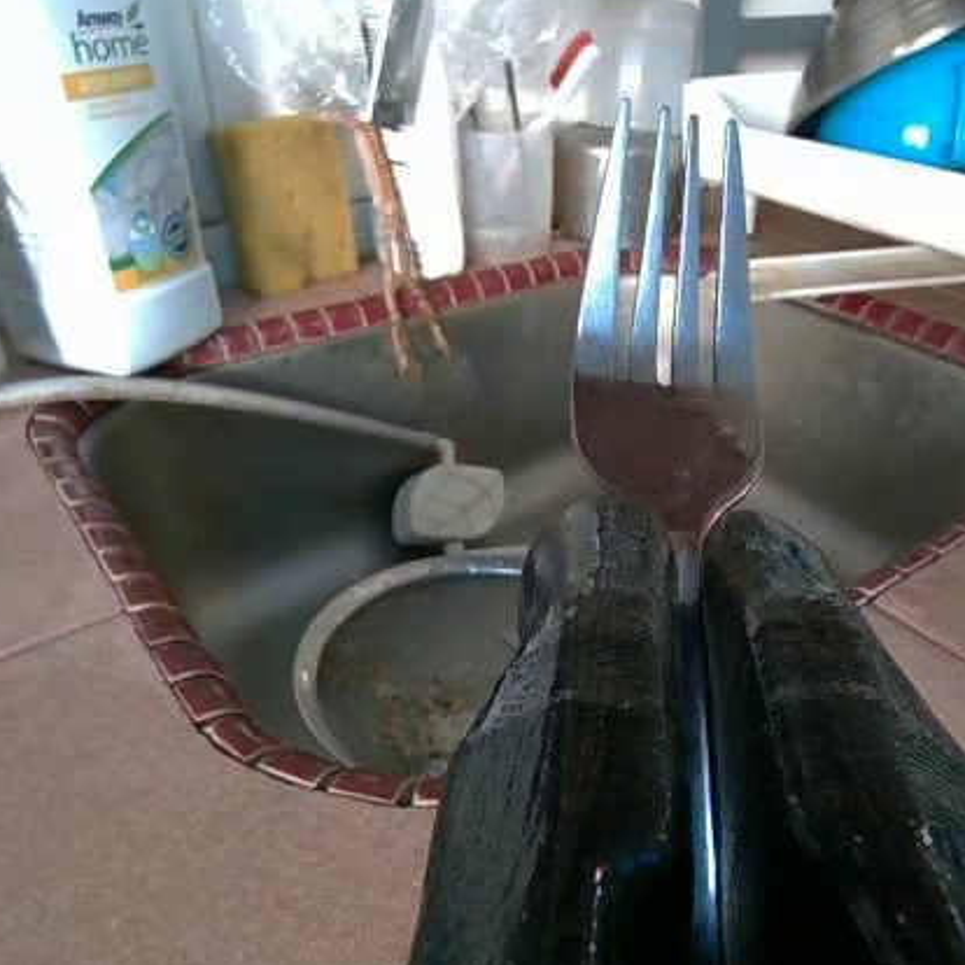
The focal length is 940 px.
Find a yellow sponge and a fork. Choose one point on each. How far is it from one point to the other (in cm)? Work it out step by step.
Yellow sponge: at (283, 171), depth ≈ 50.6 cm
Fork: at (667, 427), depth ≈ 11.5 cm
Offset in the image plane ≈ 24.0 cm
Depth offset = 50.6 − 11.5 = 39.1 cm
Straight-line distance = √(offset in the image plane² + depth offset²) = √(24.0² + 39.1²) = 45.9 cm
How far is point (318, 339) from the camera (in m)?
0.504
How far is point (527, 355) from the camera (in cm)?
60.0
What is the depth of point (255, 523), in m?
0.508
